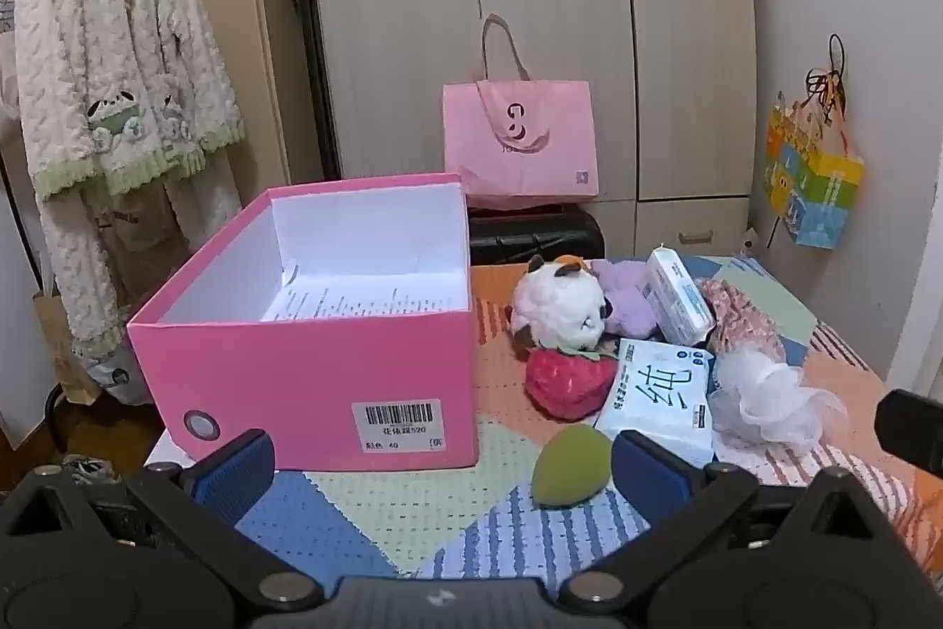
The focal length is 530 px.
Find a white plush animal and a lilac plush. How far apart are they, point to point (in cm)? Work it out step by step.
White plush animal: at (562, 307), depth ~ 37.0 cm
Lilac plush: at (621, 281), depth ~ 44.2 cm
Offset across the image ~ 7.5 cm
Depth offset = 44.2 - 37.0 = 7.2 cm
Straight-line distance = sqrt(offset across the image**2 + depth offset**2) = sqrt(7.5**2 + 7.2**2) = 10.4 cm
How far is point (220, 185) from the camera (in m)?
1.244
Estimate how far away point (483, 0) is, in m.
1.004
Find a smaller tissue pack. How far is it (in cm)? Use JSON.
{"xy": [656, 396], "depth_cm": 32.5}
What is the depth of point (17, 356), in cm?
117.3
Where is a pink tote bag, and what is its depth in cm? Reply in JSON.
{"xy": [519, 141], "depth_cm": 103.8}
